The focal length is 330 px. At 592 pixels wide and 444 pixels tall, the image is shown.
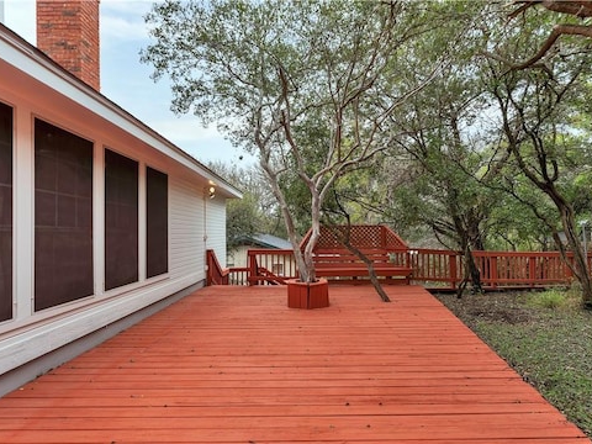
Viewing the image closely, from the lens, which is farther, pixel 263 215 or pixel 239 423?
pixel 263 215

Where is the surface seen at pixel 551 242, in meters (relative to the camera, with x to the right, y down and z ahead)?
(7.88, 0.63, 9.87)

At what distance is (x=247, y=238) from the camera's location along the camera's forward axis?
16.3 metres

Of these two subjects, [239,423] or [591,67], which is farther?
[591,67]

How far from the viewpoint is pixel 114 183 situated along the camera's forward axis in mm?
3883

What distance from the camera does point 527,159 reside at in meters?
7.55

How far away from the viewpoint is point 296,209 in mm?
7056

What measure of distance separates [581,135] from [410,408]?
8.28 m

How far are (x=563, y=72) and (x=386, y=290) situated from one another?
4.94 metres

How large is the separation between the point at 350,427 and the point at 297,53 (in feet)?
17.8

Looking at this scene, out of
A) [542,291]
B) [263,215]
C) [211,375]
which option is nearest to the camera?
[211,375]

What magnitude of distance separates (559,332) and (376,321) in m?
2.90

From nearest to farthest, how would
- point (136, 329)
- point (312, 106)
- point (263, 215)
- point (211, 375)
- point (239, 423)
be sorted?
point (239, 423)
point (211, 375)
point (136, 329)
point (312, 106)
point (263, 215)

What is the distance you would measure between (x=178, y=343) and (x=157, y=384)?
0.93 meters

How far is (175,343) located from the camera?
350 centimetres

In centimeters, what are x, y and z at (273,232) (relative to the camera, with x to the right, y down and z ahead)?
(-129, 61, 1934)

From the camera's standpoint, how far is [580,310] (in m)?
5.76

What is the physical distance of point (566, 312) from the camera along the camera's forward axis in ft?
18.7

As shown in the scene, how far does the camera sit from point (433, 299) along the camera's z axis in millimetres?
5368

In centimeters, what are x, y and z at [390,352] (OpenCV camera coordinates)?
(91, 125, 315)

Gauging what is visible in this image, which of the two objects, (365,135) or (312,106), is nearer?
(312,106)

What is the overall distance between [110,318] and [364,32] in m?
5.30

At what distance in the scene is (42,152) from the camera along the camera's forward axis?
2836mm
